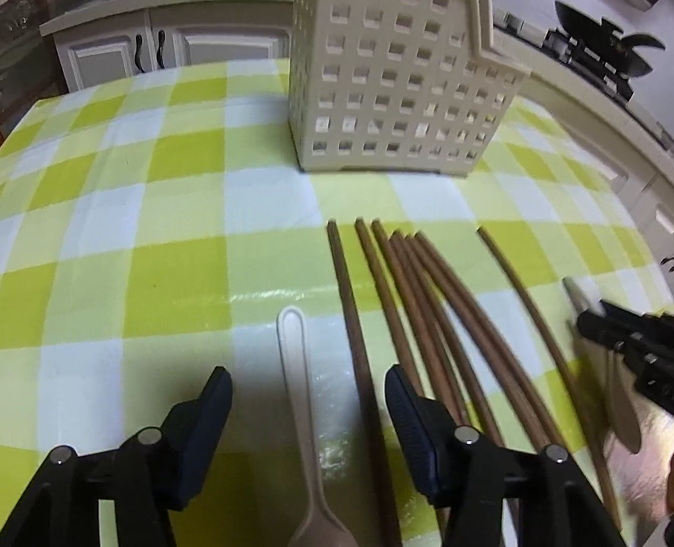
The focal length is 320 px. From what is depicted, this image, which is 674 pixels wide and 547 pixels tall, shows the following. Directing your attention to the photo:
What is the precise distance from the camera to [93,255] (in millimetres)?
154

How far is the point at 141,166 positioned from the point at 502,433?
28.7 centimetres

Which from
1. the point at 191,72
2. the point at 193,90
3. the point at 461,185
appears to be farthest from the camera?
the point at 191,72

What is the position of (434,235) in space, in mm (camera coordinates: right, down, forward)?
(63, -25, 203)

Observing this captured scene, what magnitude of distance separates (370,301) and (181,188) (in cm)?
14.0

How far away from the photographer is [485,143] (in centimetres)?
21.5

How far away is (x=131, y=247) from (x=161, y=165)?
75mm

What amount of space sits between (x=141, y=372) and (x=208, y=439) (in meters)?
0.072

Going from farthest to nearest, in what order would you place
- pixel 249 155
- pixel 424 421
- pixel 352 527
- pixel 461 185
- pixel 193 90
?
pixel 193 90 > pixel 461 185 > pixel 249 155 > pixel 352 527 > pixel 424 421

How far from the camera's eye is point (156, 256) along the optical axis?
161 mm

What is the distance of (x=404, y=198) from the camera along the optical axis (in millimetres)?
217

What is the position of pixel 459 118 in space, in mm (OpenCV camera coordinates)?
(84, -106, 192)

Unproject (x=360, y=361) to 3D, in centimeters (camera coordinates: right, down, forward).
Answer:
(1.2, 4.1, 14.9)

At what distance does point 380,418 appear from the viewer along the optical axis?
135 mm

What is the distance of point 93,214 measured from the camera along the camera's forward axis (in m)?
0.169

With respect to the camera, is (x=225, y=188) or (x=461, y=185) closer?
(x=225, y=188)

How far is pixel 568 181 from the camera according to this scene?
302mm

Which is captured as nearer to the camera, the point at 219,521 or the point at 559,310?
the point at 219,521

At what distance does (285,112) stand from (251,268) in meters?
0.166

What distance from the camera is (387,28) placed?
5.19 inches

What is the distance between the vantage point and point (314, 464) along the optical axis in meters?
0.120

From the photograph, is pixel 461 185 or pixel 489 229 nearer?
pixel 489 229

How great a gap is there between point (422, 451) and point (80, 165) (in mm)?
293
